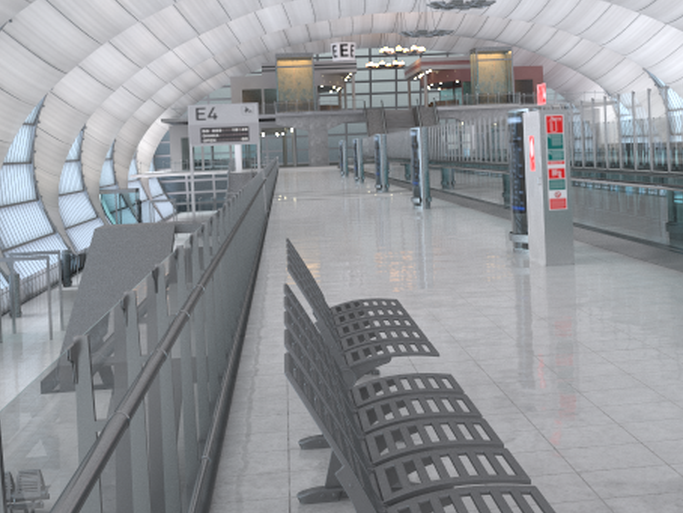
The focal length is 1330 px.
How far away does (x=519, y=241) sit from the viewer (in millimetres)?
17143

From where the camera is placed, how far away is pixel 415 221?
25.7 metres

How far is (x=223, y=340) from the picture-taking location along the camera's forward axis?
8.97 metres

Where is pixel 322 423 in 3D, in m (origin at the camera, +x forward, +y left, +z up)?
(3.51, 0.04, -0.43)

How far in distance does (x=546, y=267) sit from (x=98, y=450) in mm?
12862

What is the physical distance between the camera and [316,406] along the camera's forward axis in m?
3.74

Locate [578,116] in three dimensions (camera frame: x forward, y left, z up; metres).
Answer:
(25.67, -4.61, 2.72)

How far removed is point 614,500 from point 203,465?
69.5 inches

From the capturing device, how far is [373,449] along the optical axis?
185 inches

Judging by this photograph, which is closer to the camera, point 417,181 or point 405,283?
point 405,283

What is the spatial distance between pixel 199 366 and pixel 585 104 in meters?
19.0

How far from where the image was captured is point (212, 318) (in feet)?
26.2

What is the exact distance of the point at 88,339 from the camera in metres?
3.11

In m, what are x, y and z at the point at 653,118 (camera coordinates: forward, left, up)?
(20.35, -4.85, 2.14)

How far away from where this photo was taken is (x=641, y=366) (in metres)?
8.42

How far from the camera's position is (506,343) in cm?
972

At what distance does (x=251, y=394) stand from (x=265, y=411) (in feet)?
1.84

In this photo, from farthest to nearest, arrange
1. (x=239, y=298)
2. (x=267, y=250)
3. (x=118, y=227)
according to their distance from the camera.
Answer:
(x=118, y=227) → (x=267, y=250) → (x=239, y=298)

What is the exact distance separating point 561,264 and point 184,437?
9.92m

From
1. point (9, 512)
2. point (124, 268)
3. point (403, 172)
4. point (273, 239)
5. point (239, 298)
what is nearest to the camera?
point (9, 512)

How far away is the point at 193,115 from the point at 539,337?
21.6 meters

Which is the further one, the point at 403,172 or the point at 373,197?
the point at 403,172
